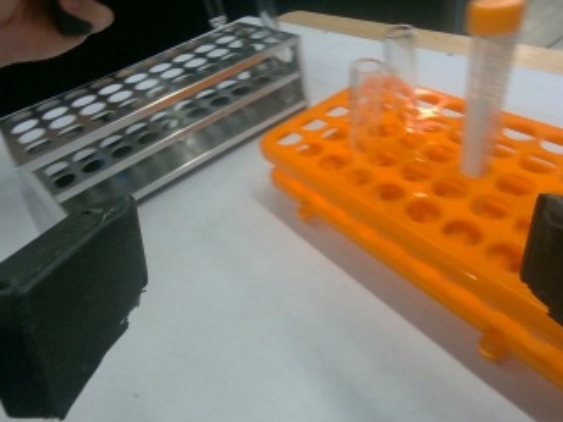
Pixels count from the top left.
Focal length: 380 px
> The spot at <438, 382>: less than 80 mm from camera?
No.
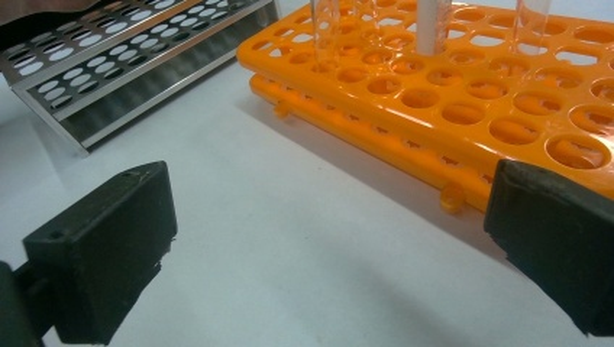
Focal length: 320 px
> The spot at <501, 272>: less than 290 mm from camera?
Yes.
